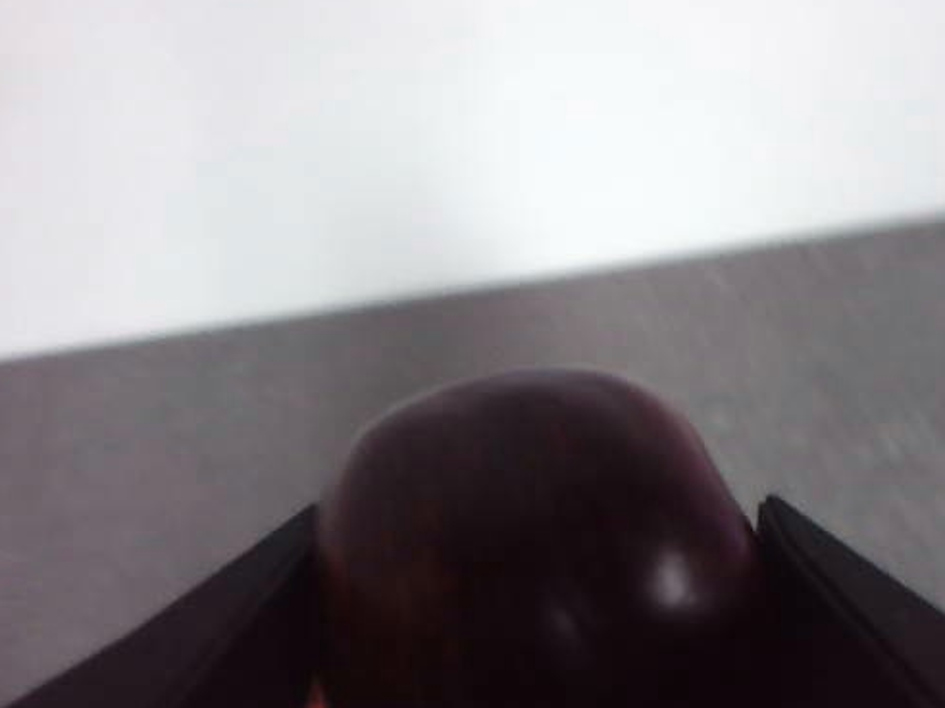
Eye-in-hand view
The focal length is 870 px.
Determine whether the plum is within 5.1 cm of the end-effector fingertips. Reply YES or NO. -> YES
